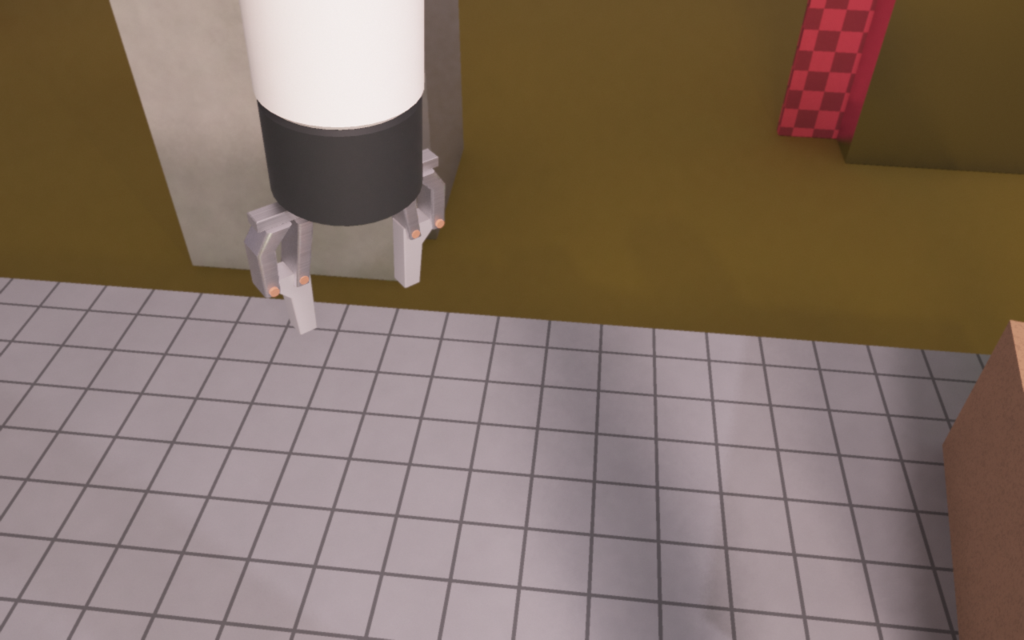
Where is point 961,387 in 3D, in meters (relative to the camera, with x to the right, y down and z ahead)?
(0.344, 0.052, 0.642)

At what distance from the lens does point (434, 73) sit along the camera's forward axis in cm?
167.4

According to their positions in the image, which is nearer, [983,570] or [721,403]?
[983,570]

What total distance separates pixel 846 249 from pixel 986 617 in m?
1.497

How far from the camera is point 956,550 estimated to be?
0.526 m

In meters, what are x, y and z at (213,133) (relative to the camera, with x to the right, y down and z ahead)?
(-0.554, -0.346, 1.554)

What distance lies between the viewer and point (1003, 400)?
1.645 feet

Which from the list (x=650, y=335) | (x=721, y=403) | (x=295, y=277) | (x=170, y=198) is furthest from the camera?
(x=170, y=198)

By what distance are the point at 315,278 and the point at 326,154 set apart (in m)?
1.459

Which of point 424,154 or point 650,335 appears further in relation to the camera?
point 650,335

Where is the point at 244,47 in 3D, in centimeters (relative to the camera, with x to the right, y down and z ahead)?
(-45.7, -46.5, 143.3)

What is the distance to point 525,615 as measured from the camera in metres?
0.500

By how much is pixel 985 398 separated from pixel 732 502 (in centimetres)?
17.2

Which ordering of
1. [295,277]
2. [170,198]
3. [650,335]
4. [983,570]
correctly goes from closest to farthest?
[295,277]
[983,570]
[650,335]
[170,198]

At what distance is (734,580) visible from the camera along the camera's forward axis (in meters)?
0.519

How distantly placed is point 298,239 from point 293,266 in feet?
0.058

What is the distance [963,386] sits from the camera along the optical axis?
643 mm

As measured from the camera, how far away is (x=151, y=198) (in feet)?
6.467

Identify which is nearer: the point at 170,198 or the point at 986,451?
the point at 986,451

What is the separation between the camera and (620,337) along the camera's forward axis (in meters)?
0.682

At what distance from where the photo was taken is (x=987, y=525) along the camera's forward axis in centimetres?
48.5

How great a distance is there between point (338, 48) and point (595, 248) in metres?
1.556

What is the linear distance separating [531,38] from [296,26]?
2.493 metres
